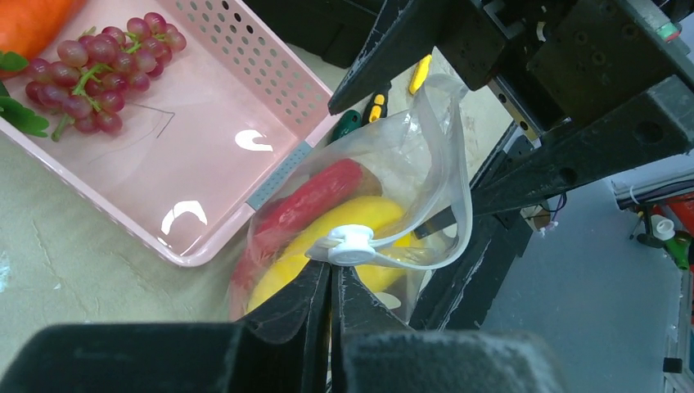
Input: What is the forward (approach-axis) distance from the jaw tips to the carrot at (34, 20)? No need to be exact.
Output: 201 mm
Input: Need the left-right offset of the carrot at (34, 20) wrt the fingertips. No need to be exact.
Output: left by 237 mm
